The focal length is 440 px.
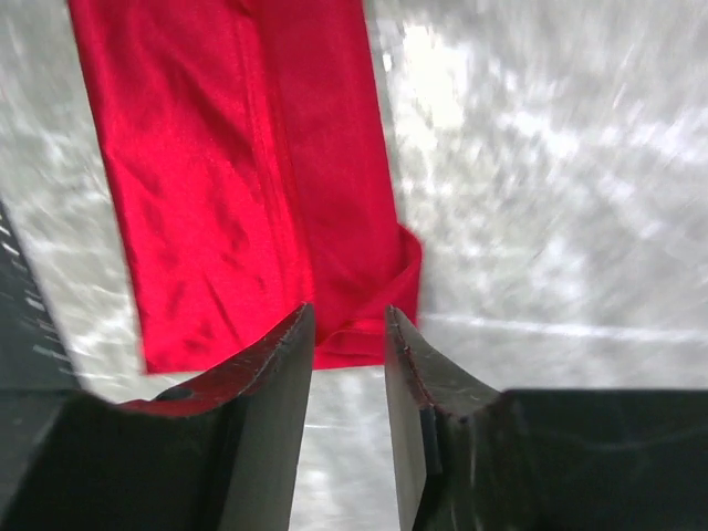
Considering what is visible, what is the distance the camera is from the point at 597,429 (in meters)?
0.032

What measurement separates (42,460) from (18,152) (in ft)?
1.025

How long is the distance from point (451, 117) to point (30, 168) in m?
0.257

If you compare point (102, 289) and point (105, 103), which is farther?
point (102, 289)

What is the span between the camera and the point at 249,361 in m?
0.095

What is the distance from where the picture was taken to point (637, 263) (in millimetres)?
233

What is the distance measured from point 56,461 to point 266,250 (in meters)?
0.225

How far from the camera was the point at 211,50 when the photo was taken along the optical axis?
0.782 feet

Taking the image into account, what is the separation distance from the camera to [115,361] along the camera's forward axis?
28.2 centimetres

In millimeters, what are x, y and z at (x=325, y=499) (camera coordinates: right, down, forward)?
(-24, 154, 280)

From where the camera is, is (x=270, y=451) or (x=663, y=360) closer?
(x=270, y=451)

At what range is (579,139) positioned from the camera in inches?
8.92

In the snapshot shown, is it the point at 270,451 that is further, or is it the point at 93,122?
the point at 93,122

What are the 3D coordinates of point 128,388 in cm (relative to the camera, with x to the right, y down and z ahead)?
(-15.4, 8.3, 28.4)

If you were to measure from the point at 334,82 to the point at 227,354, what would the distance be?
0.562 ft

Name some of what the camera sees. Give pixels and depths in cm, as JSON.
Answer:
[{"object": "napkin", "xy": [365, 321], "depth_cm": 24.5}]

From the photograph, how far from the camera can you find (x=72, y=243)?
27.2 cm

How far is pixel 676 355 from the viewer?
23.9 centimetres
